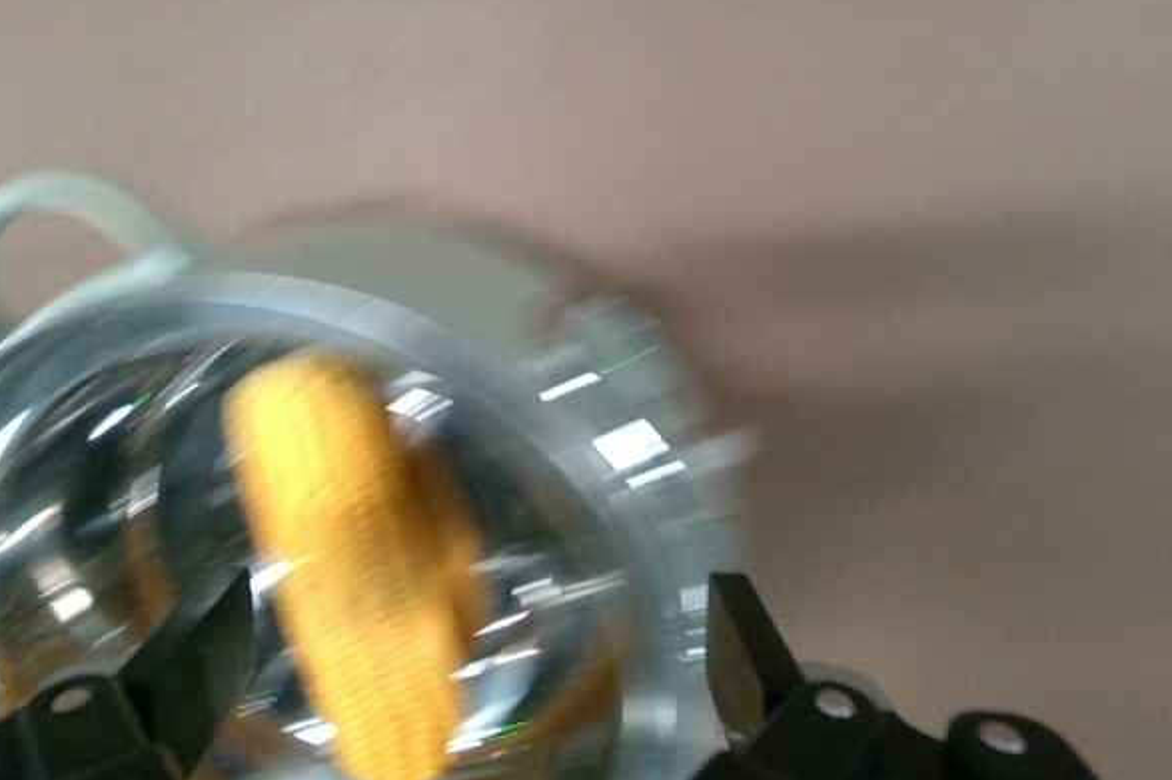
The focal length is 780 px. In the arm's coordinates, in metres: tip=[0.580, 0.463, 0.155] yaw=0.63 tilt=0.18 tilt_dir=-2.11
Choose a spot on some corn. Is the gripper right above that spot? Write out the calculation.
Corn: at (344, 597)
Going straight down, the gripper lands at: (531, 482)
Error right in the picture: about -0.049 m
Error up in the picture: about -0.028 m
Picture right, in the arm's axes = (cos(yaw), sin(yaw)) = (cos(0.63), sin(0.63)) = (0.808, 0.589)
Picture up, in the arm's axes = (-sin(yaw), cos(yaw)) = (-0.589, 0.808)
Move = error right * picture right + error up * picture up = -0.049 * (0.808, 0.589) + (-0.028) * (-0.589, 0.808) = (-0.023, -0.051) m
Target = tip + move = (0.580, 0.463) + (-0.023, -0.051) = (0.557, 0.412) m
Length of the move = sqrt((-0.023)^2 + (-0.051)^2) = 0.056 m
Lined up (within 0.02 m)? 0.056 >= 0.02, so no
